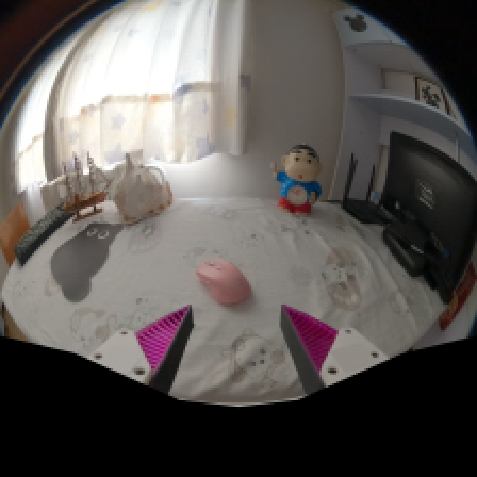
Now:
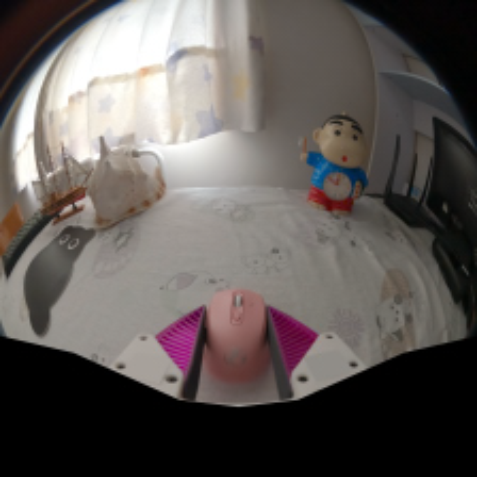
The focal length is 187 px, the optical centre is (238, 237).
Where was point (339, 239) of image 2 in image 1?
[297, 230]
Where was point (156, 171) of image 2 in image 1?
[166, 184]
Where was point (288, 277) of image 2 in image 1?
[261, 249]
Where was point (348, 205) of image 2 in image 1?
[307, 208]
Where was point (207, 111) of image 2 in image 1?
[204, 138]
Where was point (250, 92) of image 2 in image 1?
[237, 124]
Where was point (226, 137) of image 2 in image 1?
[217, 158]
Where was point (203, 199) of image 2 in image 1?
[203, 205]
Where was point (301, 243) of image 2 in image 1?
[270, 232]
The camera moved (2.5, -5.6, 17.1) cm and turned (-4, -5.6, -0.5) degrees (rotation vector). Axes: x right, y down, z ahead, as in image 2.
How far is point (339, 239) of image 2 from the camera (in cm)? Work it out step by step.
Same point in image 1: (297, 230)
Lens distortion: too large to triangulate
Depth by eye ≈ 30.9 cm
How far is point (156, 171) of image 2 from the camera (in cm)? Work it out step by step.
Same point in image 1: (166, 184)
Lens distortion: too large to triangulate
Depth by eye ≈ 44.6 cm
